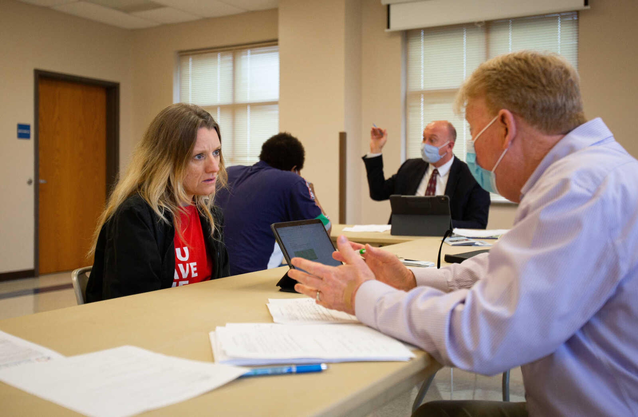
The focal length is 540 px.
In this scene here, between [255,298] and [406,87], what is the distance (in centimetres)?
463

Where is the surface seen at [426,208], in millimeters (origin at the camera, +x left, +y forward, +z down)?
(-611, 3092, 1)

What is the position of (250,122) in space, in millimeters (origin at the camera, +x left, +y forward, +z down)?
(817, 6492, -1026)

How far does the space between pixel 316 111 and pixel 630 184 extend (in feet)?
16.0

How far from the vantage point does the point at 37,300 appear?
4691 mm

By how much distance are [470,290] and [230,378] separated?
42 cm

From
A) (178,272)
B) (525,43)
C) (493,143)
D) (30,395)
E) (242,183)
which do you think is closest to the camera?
(30,395)

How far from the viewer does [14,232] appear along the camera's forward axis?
5730 mm

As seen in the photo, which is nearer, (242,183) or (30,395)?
(30,395)

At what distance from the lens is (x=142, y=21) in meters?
6.56

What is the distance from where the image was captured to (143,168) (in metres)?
1.80

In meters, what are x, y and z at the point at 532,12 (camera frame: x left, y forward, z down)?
(-1.92, 4.87, -1.76)

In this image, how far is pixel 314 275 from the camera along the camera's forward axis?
3.82ft

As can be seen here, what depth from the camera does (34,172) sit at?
590 centimetres

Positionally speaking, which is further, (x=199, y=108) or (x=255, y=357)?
(x=199, y=108)

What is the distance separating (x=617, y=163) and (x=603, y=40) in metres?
4.57

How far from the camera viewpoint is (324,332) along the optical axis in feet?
3.34

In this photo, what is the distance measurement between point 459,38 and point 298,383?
5162 millimetres

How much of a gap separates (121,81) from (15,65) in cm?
140

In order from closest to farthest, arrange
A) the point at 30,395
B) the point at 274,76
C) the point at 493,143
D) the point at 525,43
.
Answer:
the point at 30,395
the point at 493,143
the point at 525,43
the point at 274,76

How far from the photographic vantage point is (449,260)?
2.05 metres

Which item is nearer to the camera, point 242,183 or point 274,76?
point 242,183

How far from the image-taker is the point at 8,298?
4723 mm
